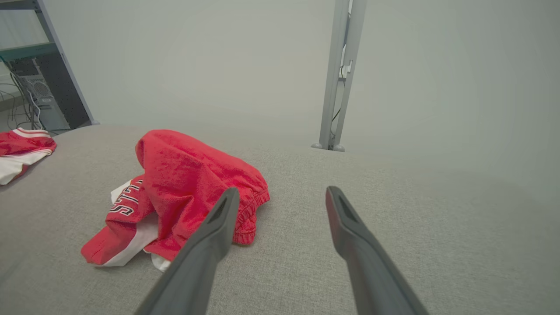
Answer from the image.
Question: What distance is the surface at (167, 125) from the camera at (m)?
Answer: 0.819 m.

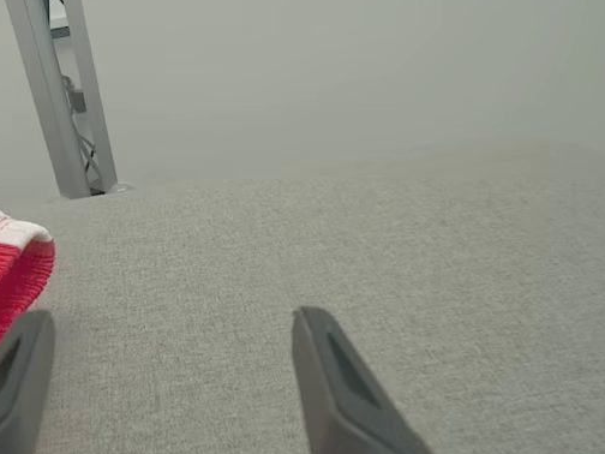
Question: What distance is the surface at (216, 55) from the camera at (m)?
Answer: 0.615 m.

